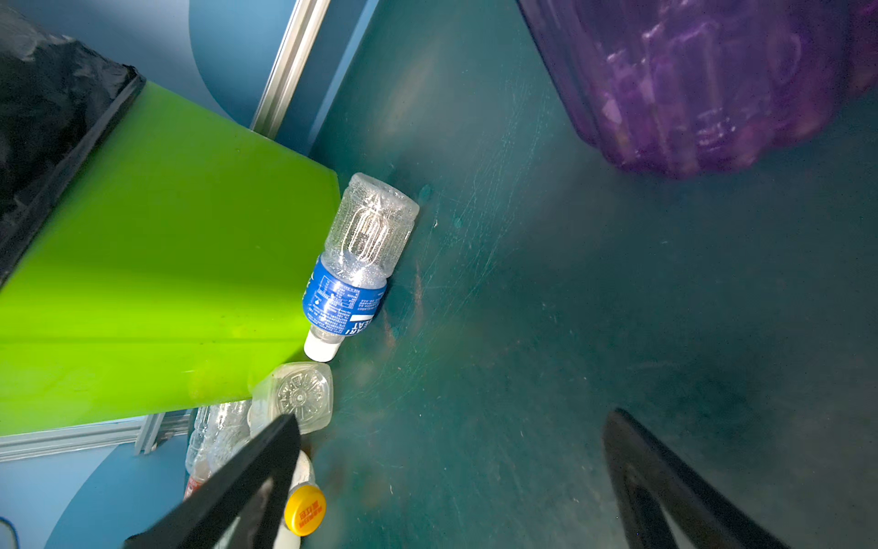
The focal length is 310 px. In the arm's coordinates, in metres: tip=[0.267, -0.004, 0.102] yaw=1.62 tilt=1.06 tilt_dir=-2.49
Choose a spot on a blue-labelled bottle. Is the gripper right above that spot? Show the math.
Blue-labelled bottle: pixel (355, 270)
Going straight down, the gripper lands at: (569, 402)
Gap right in the image: about -0.143 m
Gap up in the image: about 0.086 m
Image right, in the arm's axes = (cos(yaw), sin(yaw)) = (cos(1.62), sin(1.62)) = (-0.049, 0.999)
Image up, in the arm's axes = (-sin(yaw), cos(yaw)) = (-0.999, -0.049)
Move = gap right * image right + gap up * image up = -0.143 * (-0.049, 0.999) + 0.086 * (-0.999, -0.049) = (-0.079, -0.147) m
Goal = tip + move = (0.267, -0.004) + (-0.079, -0.147) = (0.188, -0.151) m
Distance to move = sqrt((-0.079)^2 + (-0.147)^2) = 0.167 m
Lined up (within 0.02 m)? 0.167 >= 0.02, so no
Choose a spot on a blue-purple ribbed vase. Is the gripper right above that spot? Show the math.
Blue-purple ribbed vase: pixel (703, 81)
Going straight down, the gripper lands at: (569, 402)
Gap right in the image: about 0.080 m
Gap up in the image: about 0.086 m
Image right, in the arm's axes = (cos(yaw), sin(yaw)) = (cos(1.62), sin(1.62)) = (-0.049, 0.999)
Image up, in the arm's axes = (-sin(yaw), cos(yaw)) = (-0.999, -0.049)
Move = gap right * image right + gap up * image up = 0.080 * (-0.049, 0.999) + 0.086 * (-0.999, -0.049) = (-0.090, 0.076) m
Goal = tip + move = (0.267, -0.004) + (-0.090, 0.076) = (0.177, 0.072) m
Distance to move = sqrt((-0.090)^2 + 0.076^2) = 0.118 m
Lined up (within 0.02 m)? 0.118 >= 0.02, so no
